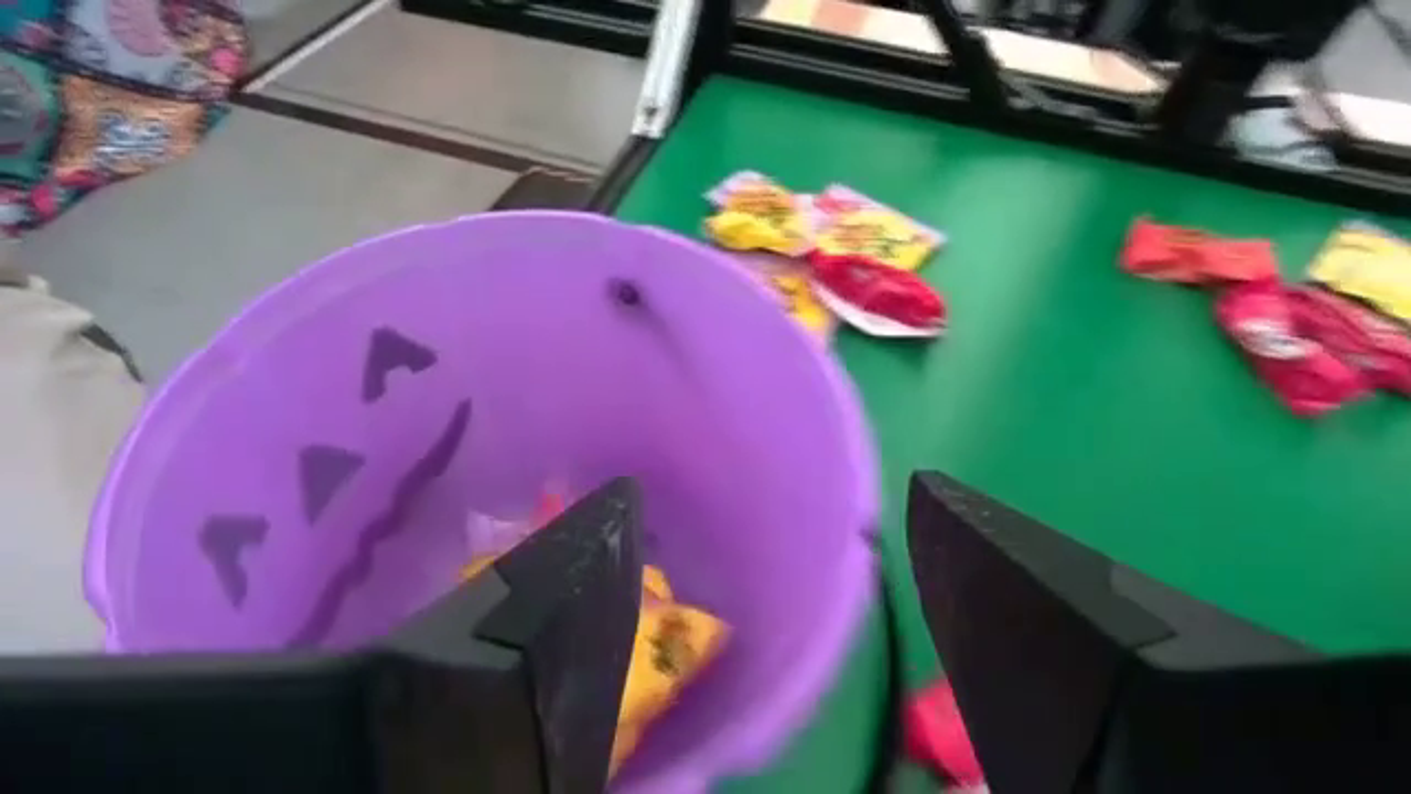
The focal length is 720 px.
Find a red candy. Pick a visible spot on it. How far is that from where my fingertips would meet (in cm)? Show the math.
Where the fingertips would meet: pixel (774, 517), depth ≈ 10.9 cm
Red candy: pixel (1310, 378), depth ≈ 36.3 cm
Ahead = object depth - fingertip depth = 36.3 - 10.9 = 25.4 cm
Right of the fingertips ≈ 29.8 cm
Down from the fingertips ≈ -2.7 cm
Straight-line distance = sqrt(ahead^2 + right^2 + down^2) = sqrt(25.4^2 + 29.8^2 + (-2.7)^2) = 39.2 cm
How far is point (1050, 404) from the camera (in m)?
0.363
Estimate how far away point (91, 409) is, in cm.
50.0
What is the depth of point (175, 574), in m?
0.168
